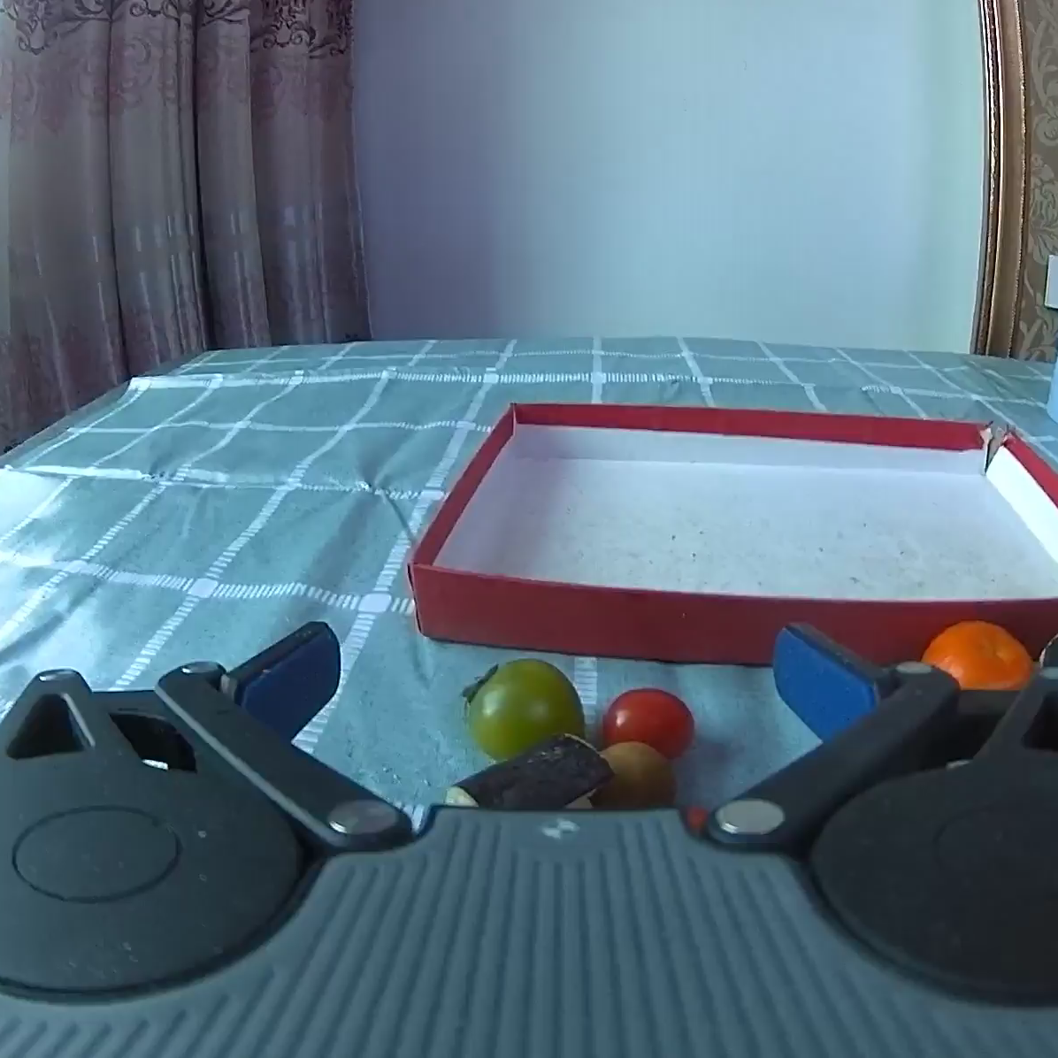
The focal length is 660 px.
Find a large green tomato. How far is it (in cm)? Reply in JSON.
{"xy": [525, 701], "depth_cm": 18.8}
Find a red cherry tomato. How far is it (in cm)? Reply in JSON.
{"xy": [647, 716], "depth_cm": 18.9}
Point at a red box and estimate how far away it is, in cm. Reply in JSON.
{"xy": [878, 532], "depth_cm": 31.8}
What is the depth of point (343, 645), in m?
0.247
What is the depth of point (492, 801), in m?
0.144
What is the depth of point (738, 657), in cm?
23.2
